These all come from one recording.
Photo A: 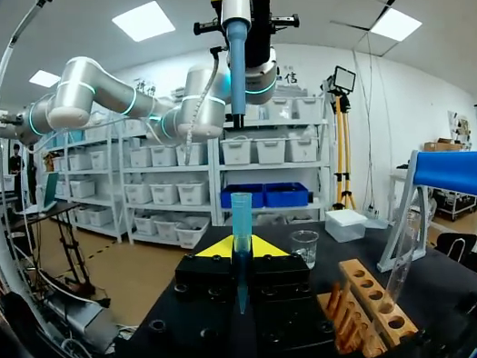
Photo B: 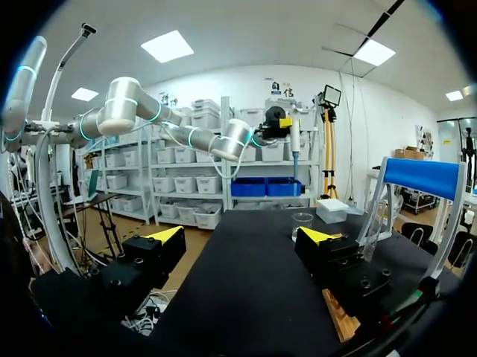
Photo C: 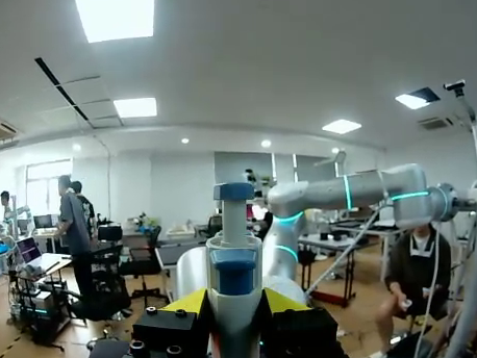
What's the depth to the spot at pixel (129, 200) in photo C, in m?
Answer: roughly 4.6 meters
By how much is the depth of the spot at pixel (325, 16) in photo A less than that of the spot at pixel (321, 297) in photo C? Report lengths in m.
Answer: 0.8 meters
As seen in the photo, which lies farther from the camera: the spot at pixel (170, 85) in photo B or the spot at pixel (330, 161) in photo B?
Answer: the spot at pixel (170, 85) in photo B
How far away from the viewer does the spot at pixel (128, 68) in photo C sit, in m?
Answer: roughly 1.9 meters
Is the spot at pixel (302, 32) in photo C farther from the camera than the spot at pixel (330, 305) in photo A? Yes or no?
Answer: yes
